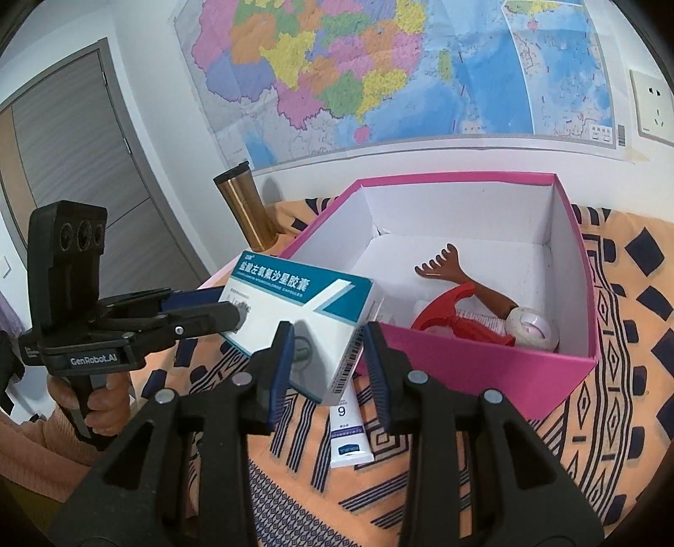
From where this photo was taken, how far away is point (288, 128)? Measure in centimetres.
48.8

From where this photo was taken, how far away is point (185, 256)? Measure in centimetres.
137.4

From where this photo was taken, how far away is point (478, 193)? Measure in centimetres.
28.4

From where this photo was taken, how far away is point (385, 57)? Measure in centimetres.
28.0

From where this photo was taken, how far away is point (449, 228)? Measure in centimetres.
34.5

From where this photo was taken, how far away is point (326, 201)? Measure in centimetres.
50.5

